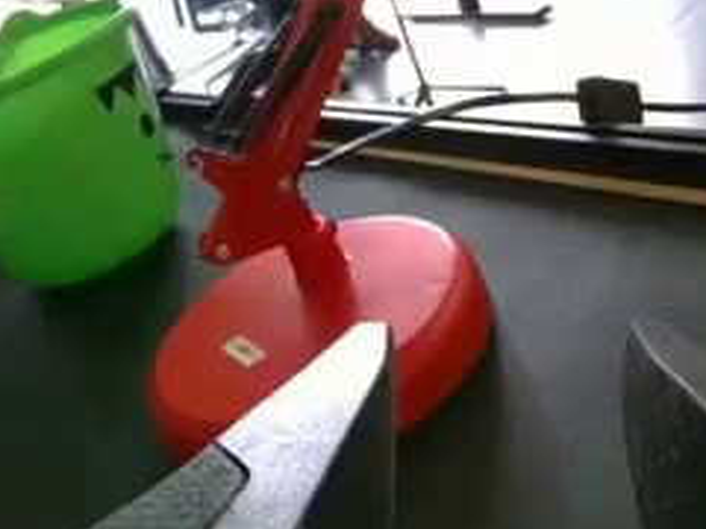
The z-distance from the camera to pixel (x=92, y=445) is 435 millimeters.
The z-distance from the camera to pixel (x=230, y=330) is 414 millimeters.
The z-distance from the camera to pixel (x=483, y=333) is 380 millimeters.
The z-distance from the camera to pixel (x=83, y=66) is 512 millimeters.
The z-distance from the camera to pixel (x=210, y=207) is 619 millimeters.
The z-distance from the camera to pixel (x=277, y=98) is 388 millimeters.
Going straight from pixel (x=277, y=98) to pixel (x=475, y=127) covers 172 millimeters.
